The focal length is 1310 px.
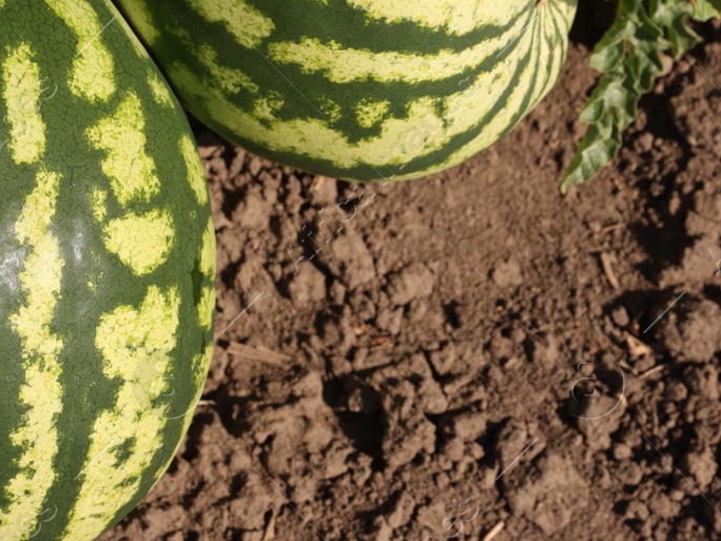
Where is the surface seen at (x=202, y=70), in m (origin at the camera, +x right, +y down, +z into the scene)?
(-0.34, -0.43, 2.77)

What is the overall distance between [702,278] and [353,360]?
95cm

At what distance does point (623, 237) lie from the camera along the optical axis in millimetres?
3521

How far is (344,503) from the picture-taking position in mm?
3328

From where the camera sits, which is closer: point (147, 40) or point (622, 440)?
point (147, 40)

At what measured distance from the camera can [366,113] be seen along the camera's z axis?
2.75 m

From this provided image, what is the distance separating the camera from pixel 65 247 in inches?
98.3

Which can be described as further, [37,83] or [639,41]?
[639,41]

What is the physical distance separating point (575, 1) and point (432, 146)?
19.0 inches

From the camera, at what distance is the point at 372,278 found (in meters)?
3.47

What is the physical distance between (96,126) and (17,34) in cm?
23

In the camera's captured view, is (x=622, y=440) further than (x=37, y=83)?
Yes

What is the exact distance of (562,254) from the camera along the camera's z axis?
3511mm

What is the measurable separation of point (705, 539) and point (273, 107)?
157 centimetres

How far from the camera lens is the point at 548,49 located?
2.96 meters

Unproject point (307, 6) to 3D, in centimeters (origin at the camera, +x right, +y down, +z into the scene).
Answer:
(-11, -53, 259)

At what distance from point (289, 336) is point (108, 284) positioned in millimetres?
954

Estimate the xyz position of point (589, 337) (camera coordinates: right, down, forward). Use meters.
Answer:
(0.60, 0.18, 3.45)

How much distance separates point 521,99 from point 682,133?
73 cm

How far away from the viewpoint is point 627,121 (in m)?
3.06

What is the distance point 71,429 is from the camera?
8.60ft
